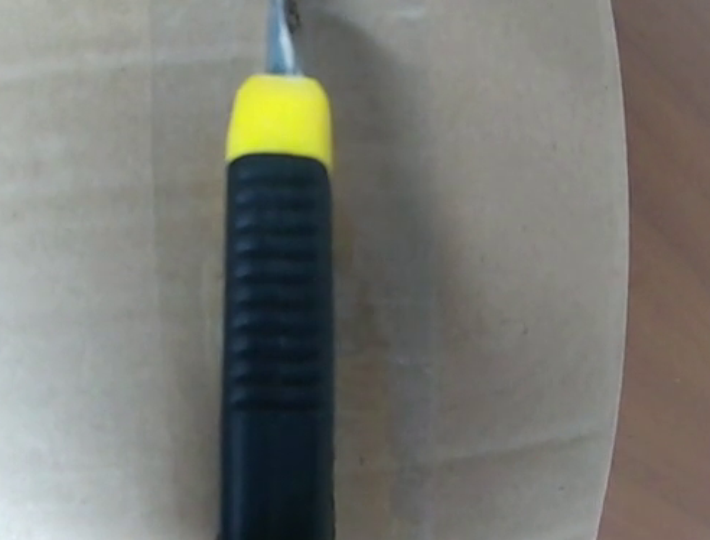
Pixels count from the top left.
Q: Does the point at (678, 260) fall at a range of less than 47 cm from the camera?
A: yes
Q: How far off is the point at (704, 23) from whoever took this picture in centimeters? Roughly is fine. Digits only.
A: 31
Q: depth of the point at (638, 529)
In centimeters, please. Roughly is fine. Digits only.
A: 35
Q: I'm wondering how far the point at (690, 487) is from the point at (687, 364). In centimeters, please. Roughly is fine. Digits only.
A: 10
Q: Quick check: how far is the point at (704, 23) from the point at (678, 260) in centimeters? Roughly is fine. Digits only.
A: 15
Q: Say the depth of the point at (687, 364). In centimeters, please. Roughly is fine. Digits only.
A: 34
